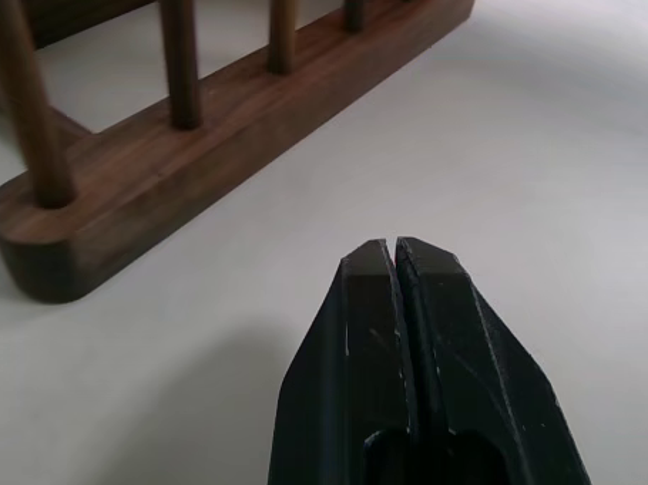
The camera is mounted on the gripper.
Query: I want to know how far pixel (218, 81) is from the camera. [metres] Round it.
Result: 0.15
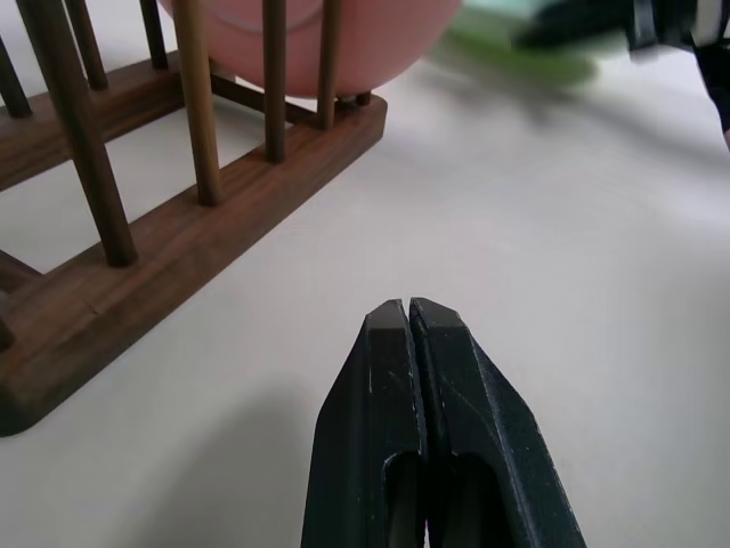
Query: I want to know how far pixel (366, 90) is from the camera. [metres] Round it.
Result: 0.22
